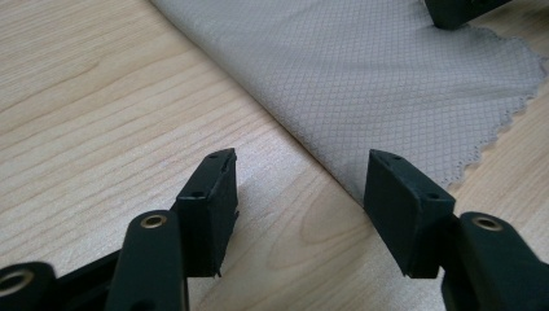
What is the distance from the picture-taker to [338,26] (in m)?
0.155

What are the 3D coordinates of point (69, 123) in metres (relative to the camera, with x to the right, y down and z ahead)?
(-0.092, -0.014, 0.125)

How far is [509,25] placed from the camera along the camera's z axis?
0.160 meters

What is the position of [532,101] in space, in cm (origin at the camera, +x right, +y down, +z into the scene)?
(12.4, -2.6, 13.4)

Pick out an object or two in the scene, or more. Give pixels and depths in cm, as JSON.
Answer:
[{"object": "cloth", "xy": [389, 71], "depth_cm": 12.9}]

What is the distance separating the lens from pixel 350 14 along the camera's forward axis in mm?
159

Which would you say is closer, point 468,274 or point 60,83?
point 468,274

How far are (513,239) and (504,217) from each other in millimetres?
64

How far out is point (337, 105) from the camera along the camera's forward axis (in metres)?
0.113

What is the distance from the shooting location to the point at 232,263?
9.8 centimetres

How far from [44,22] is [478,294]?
0.723ft

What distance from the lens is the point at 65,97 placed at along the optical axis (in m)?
0.132

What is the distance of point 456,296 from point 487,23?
167 millimetres

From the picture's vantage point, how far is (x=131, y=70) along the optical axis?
14.0cm

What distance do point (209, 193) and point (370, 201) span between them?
0.053 metres

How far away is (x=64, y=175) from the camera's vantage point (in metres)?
0.113

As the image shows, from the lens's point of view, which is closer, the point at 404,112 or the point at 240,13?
the point at 404,112

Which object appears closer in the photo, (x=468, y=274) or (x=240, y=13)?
(x=468, y=274)
